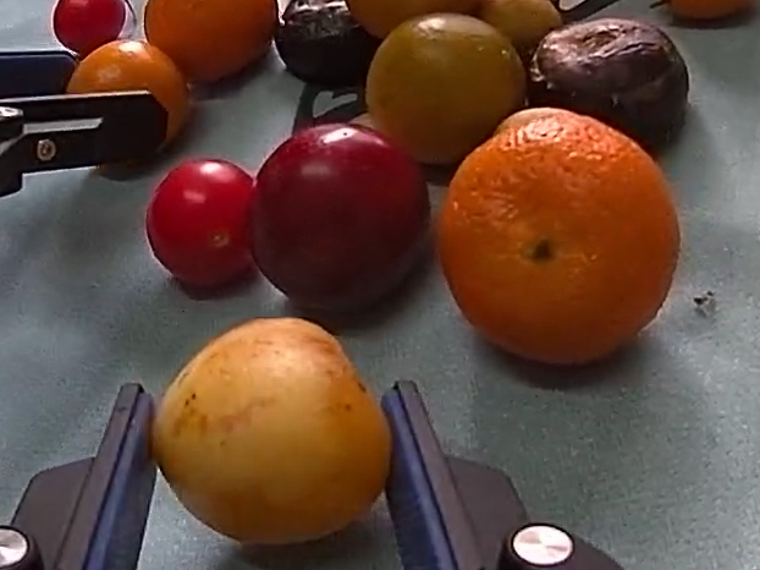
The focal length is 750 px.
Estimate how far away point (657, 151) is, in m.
0.164
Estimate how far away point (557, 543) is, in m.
0.077
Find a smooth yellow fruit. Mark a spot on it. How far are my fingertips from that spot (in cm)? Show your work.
Where the fingertips would meet: pixel (280, 421), depth: about 12.9 cm
Smooth yellow fruit: pixel (273, 448), depth: about 10.1 cm
Ahead = object depth - fingertip depth = 10.1 - 12.9 = -2.8 cm
Right of the fingertips: about -0.1 cm
Down from the fingertips: about -0.4 cm
Total distance = sqrt(ahead^2 + right^2 + down^2) = sqrt((-2.8)^2 + (-0.1)^2 + (-0.4)^2) = 2.8 cm
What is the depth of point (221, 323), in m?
0.175
